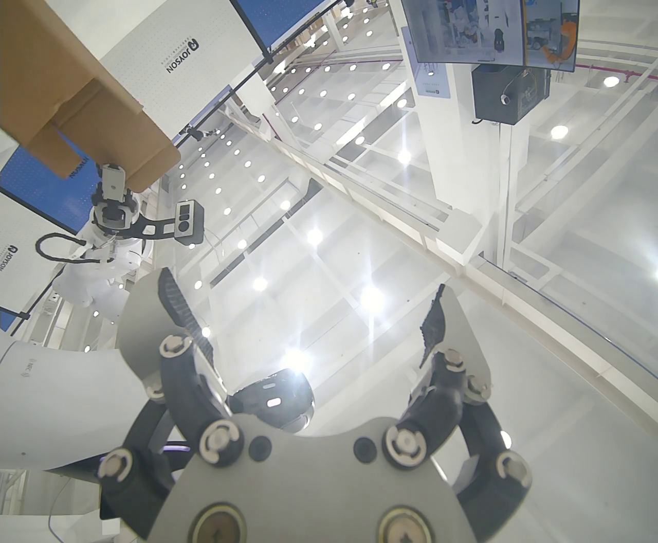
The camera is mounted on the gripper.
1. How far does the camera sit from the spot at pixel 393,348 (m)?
~4.909 metres
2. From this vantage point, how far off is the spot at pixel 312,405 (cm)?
~68.4 centimetres
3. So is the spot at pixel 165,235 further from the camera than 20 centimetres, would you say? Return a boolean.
true
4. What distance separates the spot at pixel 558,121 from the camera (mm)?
~4685 millimetres
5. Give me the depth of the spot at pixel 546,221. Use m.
~4.639 metres
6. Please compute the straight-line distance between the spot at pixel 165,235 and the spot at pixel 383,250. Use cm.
~599.5 centimetres
